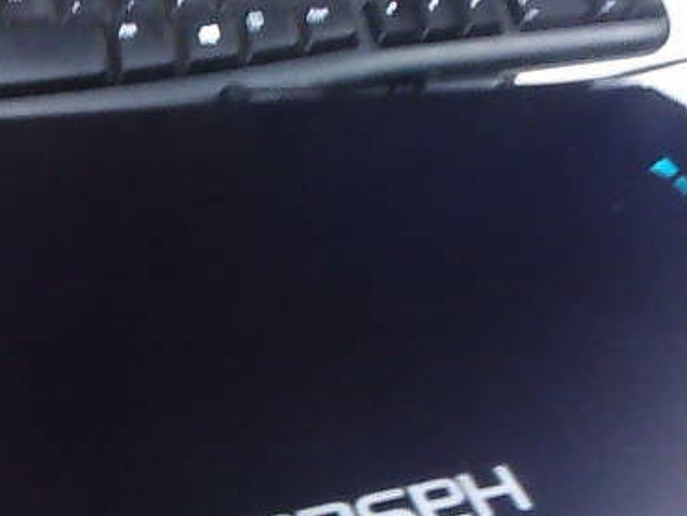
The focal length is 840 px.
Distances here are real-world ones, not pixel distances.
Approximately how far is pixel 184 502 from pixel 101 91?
5.60 inches

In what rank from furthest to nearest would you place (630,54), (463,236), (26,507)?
(630,54) > (463,236) > (26,507)

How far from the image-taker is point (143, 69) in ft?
0.911

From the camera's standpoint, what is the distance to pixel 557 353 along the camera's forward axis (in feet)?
0.818

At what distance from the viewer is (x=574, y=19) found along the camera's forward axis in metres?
0.351

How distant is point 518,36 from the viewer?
0.340m

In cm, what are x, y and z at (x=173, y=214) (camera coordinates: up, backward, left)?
(1.2, -23.9, 4.9)

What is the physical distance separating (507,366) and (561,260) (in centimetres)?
4.5

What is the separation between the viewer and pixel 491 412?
23.3 centimetres

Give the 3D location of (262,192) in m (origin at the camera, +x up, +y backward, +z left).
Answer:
(0.020, -0.252, 0.024)

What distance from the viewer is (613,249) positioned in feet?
0.903

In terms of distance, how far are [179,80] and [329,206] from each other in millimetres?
75

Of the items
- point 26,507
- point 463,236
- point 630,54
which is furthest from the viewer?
point 630,54

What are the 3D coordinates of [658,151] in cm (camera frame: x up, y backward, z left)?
(3.8, -30.5, -11.1)

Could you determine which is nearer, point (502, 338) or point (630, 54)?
point (502, 338)

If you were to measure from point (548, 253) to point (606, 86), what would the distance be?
8.6 centimetres

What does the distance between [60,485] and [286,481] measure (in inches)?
2.09

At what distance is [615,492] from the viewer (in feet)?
0.757

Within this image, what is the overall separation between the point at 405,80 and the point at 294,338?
137 mm

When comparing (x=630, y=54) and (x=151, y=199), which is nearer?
(x=151, y=199)

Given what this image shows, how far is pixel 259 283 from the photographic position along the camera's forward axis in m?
0.235

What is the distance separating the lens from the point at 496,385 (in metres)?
0.238

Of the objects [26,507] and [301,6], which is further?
[301,6]
